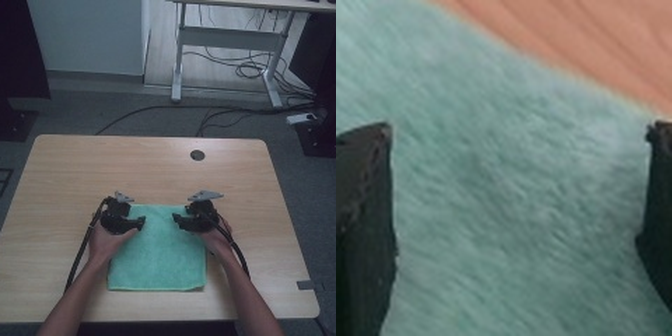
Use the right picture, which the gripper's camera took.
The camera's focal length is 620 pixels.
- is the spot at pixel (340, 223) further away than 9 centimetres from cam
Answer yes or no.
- No
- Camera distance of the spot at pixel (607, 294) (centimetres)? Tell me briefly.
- The camera is 9.2 centimetres from the spot at pixel (607, 294).
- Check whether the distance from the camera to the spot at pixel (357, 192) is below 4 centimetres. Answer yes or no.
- No
